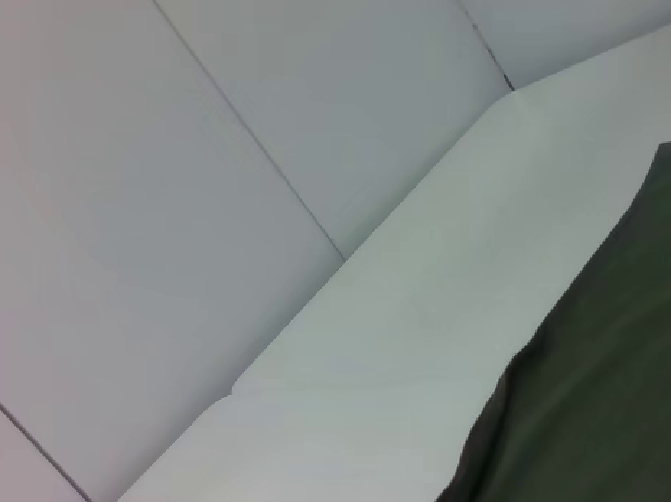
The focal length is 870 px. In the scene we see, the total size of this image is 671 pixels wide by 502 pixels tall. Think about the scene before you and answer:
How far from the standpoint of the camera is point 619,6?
101.3 centimetres

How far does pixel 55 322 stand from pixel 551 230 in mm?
467

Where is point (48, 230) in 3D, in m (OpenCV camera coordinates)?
(-0.270, -0.020, 0.848)

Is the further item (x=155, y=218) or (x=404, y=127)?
(x=404, y=127)

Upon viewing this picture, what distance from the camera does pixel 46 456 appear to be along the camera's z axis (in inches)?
32.33

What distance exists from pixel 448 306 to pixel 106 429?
364 mm

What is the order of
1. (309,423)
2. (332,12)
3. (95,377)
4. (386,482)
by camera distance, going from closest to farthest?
(386,482), (309,423), (95,377), (332,12)

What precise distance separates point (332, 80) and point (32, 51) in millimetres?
348

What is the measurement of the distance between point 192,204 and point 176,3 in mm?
216

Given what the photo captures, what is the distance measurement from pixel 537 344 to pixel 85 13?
23.00 inches

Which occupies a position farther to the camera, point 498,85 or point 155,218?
point 498,85

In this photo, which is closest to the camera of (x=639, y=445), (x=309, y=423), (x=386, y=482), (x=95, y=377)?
(x=639, y=445)

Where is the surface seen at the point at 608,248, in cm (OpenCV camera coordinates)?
(19.3, -0.2, 61.1)

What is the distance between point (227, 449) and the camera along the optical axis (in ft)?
2.473

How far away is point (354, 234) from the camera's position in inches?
41.59

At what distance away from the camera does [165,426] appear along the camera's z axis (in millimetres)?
887

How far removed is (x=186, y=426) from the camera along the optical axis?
2.939 feet

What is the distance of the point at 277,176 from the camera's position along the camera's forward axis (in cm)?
100.2

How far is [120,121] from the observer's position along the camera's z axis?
0.901 meters

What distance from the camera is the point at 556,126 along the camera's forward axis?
93.6 centimetres

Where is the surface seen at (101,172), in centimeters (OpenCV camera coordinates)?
(-23.1, -7.8, 88.5)

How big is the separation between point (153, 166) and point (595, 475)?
24.36 inches

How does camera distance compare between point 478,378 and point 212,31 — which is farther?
point 212,31
